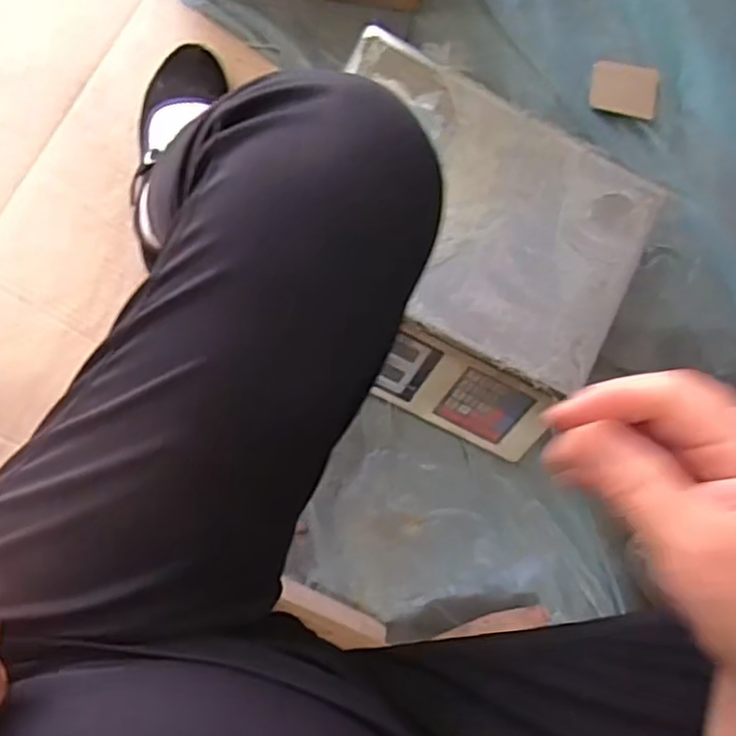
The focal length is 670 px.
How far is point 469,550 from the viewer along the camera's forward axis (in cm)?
70.5

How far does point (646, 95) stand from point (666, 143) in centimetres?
5.9

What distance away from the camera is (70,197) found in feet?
2.174

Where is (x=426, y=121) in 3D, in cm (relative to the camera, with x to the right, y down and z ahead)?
(5.5, -23.1, 63.0)

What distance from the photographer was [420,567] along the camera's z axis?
704mm

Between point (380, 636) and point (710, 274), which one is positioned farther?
point (710, 274)

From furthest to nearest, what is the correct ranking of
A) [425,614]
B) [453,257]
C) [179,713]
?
[425,614], [453,257], [179,713]

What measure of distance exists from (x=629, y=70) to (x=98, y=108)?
57.7 cm

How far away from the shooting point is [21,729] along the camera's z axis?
0.273 metres

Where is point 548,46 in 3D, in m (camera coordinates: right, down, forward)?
(0.199, -0.355, 0.744)

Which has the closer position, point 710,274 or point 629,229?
point 629,229

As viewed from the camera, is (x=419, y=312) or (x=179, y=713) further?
(x=419, y=312)

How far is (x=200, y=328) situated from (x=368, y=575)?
1.582 feet

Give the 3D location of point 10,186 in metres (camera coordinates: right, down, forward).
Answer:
(-0.363, -0.184, 0.685)

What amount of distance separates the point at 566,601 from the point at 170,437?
0.561 meters

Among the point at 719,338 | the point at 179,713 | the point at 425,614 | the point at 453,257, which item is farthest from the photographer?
the point at 719,338

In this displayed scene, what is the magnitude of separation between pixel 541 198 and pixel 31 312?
19.94 inches

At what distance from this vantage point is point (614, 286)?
65.2 cm

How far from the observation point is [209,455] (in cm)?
32.3

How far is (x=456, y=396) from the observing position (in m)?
0.673

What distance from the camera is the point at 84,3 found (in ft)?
2.318

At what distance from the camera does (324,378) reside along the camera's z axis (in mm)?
342

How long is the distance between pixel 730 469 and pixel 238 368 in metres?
0.198
